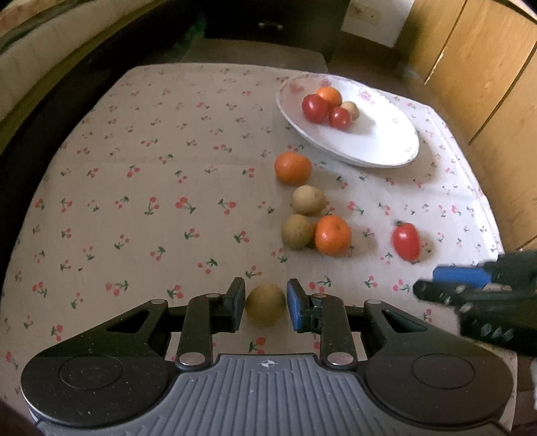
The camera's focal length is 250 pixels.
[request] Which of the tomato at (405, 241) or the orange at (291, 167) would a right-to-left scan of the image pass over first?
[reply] the tomato
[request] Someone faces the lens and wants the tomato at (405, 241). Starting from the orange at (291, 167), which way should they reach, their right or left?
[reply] left
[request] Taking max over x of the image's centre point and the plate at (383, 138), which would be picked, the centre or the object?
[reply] the object
